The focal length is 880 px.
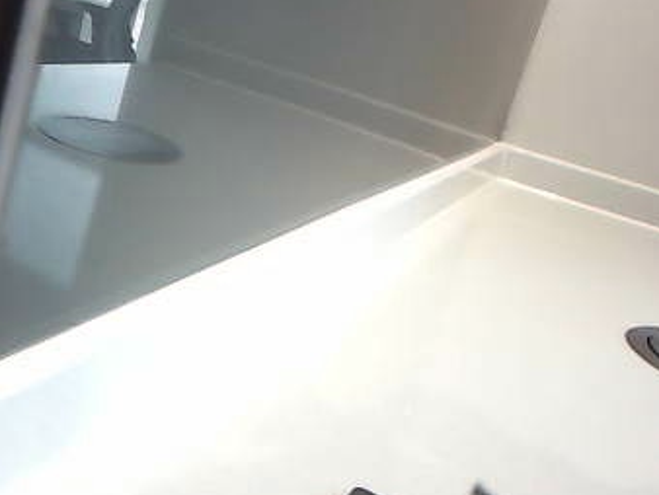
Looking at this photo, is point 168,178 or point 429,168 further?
point 429,168

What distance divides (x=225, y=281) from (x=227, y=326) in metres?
0.030

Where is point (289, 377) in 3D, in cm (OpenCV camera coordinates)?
(-2.4, 7.6, 53.2)

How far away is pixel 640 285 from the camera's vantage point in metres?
0.980

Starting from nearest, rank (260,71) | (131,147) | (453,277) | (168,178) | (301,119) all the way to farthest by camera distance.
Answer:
(131,147), (168,178), (260,71), (301,119), (453,277)

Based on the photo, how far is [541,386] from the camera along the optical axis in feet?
2.077

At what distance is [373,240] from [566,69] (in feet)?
2.015

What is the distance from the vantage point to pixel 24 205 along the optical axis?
0.332 m

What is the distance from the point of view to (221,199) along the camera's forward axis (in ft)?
1.646

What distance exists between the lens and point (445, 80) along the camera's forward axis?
0.890 meters

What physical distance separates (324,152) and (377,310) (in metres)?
0.133

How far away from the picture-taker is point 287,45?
510 mm

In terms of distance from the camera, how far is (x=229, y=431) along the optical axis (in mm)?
451

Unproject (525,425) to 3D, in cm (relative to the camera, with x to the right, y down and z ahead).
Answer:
(11.7, 10.6, 56.3)

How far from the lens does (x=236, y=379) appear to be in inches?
20.06

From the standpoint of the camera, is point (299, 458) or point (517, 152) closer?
point (299, 458)

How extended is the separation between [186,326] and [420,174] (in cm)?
51.2

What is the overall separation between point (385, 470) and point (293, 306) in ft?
0.624

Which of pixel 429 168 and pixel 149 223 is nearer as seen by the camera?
pixel 149 223

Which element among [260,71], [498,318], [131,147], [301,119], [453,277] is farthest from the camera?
[453,277]

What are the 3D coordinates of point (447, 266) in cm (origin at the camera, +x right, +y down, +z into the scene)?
(11.2, 1.7, 86.9)

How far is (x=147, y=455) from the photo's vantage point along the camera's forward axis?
410 millimetres

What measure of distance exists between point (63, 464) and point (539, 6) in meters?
1.000
